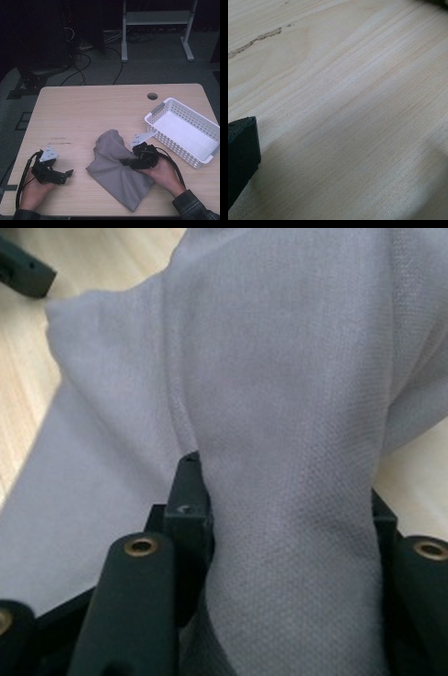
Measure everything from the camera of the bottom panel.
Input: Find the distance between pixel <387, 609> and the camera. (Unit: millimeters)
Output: Estimated at 71 millimeters.
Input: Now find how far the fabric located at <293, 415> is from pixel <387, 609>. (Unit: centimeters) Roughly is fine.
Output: It's about 4 centimeters.
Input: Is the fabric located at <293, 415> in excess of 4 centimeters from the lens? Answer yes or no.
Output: Yes.
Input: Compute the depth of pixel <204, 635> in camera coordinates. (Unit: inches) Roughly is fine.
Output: Estimated at 3 inches.
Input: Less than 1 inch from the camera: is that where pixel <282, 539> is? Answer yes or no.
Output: No.
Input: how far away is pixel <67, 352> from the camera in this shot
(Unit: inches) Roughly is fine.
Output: Pixel <67, 352> sits about 7 inches away.
